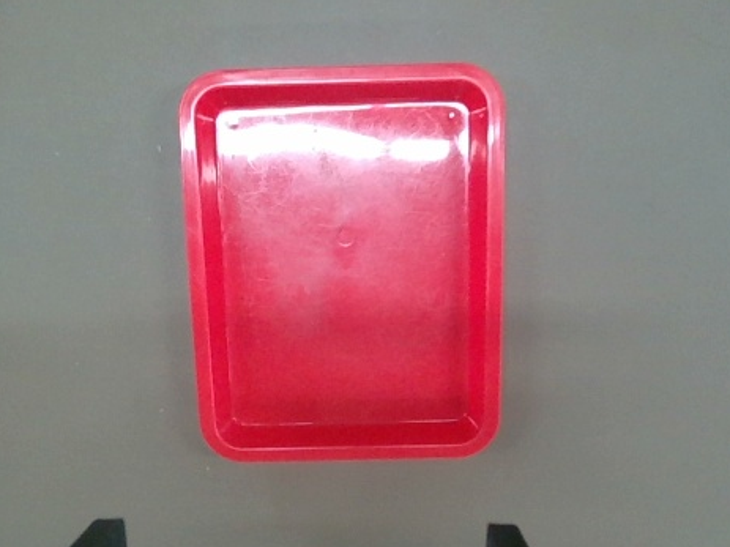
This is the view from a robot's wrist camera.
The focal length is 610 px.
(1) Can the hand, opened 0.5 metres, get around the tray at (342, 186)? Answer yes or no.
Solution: Yes.
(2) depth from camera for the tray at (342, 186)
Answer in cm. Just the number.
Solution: 52.9
